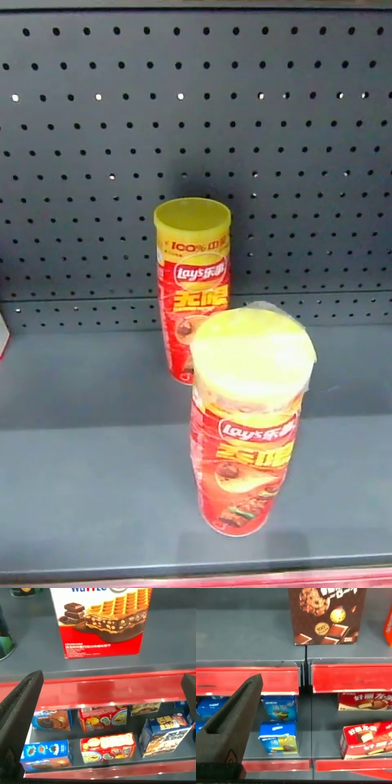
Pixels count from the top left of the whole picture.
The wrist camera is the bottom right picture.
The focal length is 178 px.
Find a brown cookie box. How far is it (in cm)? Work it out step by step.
Location: (327, 615)
Edges: (290, 616), (361, 616)
Span in the image = 361 - 290 = 71 px
Real span ≈ 9.1 cm
Depth = focal length * real span / span in the image = 178 * 9.1 / 71 = 22.8 cm
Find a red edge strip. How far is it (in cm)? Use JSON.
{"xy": [222, 677], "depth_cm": 24.1}
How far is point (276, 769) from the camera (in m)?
0.565
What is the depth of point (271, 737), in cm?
47.2
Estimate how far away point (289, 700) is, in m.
0.540
